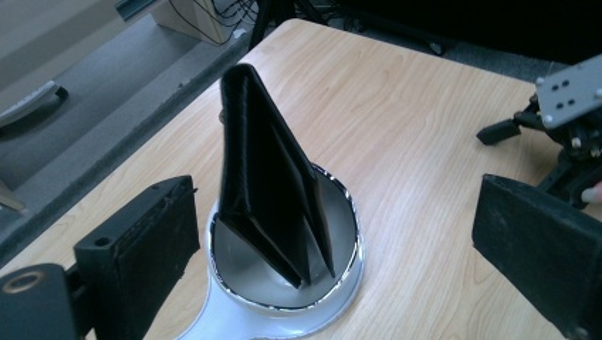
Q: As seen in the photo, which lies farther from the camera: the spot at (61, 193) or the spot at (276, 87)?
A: The spot at (61, 193).
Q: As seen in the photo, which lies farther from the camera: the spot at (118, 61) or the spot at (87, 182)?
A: The spot at (118, 61).
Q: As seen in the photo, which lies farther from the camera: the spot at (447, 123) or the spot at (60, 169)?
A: The spot at (60, 169).
